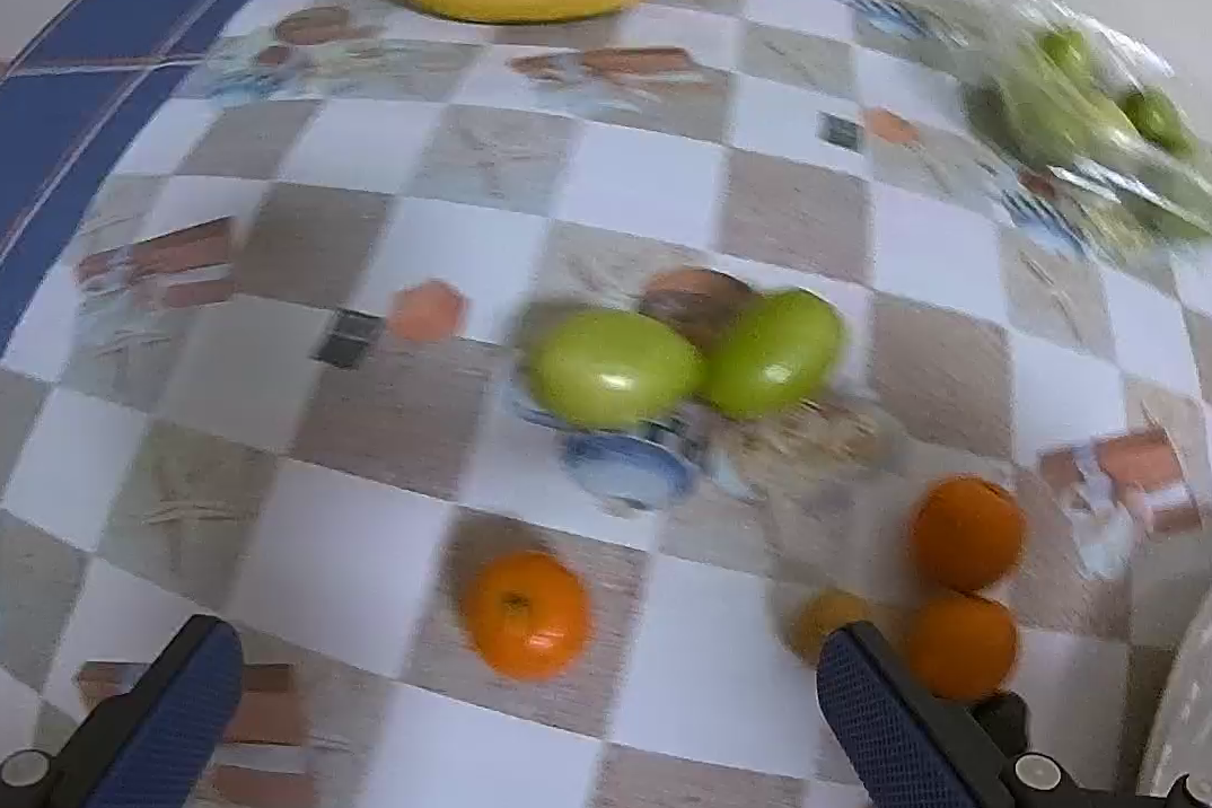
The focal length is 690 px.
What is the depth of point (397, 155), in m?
0.29
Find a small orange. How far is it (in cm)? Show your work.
Position in the image: (527, 623)
Edges: (492, 561), (563, 667)
Size in pixels = sqrt((563 - 492)^2 + (667 - 561)^2) = 128 px
Actual size: about 3.6 cm
Distance from the camera = focal length * actual size / size in pixels = 690 * 3.6 / 128 = 19.4 cm
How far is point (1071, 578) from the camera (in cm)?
19.1
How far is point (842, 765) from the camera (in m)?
0.18
